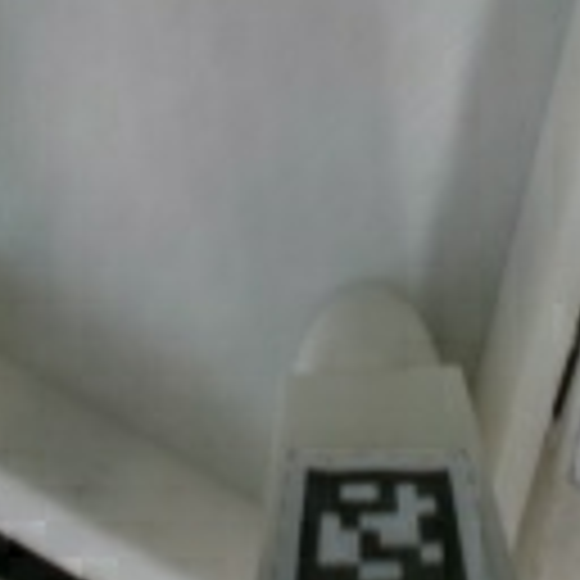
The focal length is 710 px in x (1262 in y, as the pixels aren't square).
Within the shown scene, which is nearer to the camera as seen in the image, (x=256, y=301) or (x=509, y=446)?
(x=509, y=446)

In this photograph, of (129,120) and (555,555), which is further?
(129,120)

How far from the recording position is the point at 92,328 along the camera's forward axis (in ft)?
0.508

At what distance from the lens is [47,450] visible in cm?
14.4

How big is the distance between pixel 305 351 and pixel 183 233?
2.9cm

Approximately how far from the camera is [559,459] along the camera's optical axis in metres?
0.122

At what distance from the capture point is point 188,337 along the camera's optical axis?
15.3cm

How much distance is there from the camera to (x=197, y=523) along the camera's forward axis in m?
0.147

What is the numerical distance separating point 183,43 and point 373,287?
0.047 meters

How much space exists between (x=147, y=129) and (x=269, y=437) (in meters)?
0.044

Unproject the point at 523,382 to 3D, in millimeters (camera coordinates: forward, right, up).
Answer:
(121, 40, -9)

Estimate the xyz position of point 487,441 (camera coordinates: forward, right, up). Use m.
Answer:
(0.132, 0.037, -0.016)

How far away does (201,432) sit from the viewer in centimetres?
15.6

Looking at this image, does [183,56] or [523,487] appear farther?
[183,56]

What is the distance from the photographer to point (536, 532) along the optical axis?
0.124 meters

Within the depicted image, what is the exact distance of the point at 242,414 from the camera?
15.4 centimetres

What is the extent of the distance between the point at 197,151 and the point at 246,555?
0.047 meters

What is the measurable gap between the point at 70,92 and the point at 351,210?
57 millimetres

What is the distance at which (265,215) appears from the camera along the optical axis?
0.147 m

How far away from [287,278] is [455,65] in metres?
0.041

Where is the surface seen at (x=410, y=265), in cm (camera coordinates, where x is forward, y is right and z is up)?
(14.6, 2.5, 0.3)
